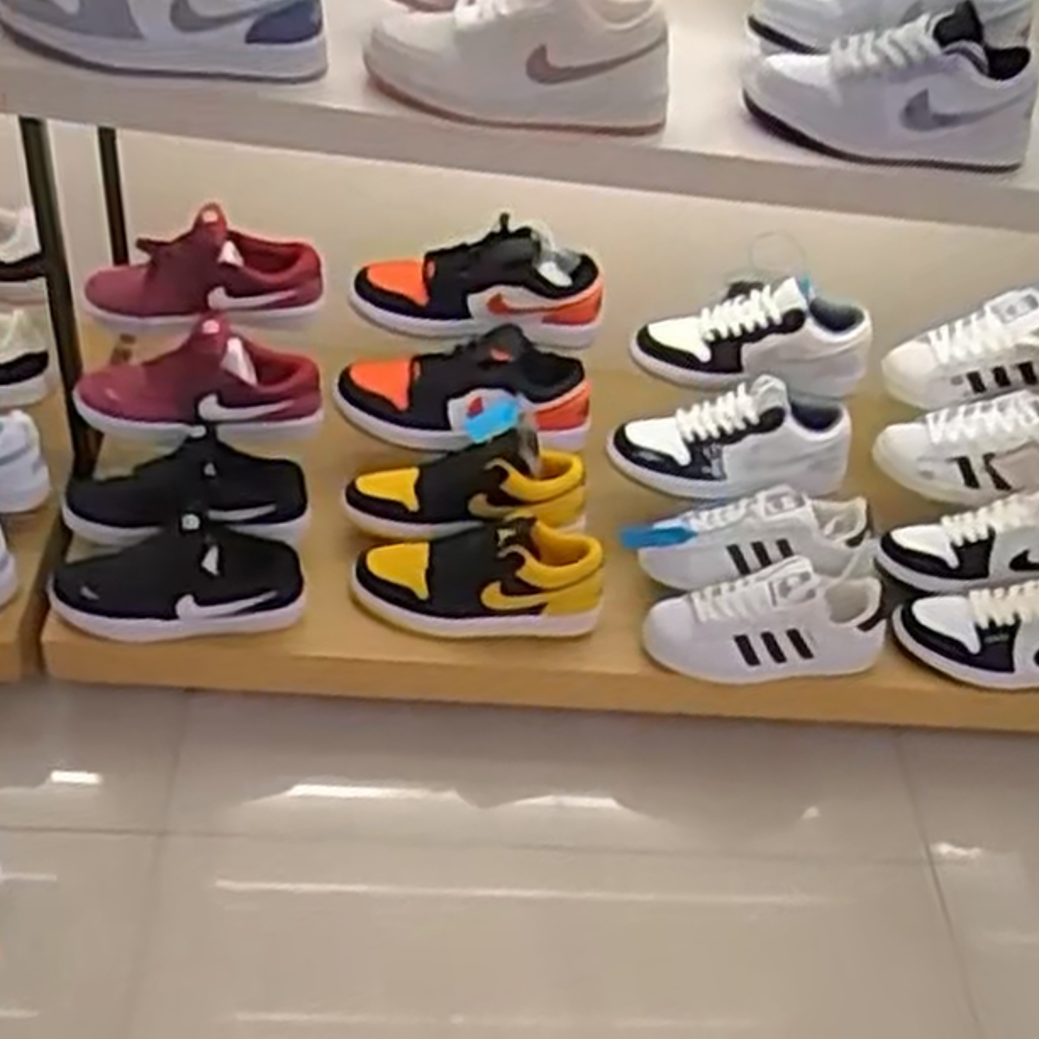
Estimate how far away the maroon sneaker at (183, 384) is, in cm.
140.0
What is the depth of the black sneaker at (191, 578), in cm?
133.7
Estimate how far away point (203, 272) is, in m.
1.378
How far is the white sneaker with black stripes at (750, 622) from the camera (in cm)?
144.5
